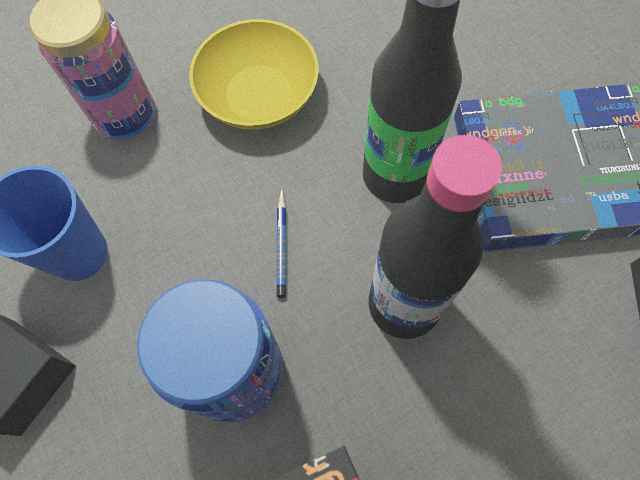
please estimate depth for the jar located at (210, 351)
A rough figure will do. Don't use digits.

Three hundred thirty-one millimetres.

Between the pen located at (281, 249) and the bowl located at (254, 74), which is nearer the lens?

The pen.

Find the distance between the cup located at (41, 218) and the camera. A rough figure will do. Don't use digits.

Four hundred sixty millimetres.

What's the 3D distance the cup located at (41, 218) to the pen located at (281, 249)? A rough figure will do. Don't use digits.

One hundred ninety-seven millimetres.

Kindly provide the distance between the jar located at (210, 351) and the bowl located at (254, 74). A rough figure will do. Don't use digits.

Three hundred eleven millimetres.

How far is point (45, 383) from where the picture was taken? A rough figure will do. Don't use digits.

Four hundred twenty-one millimetres.

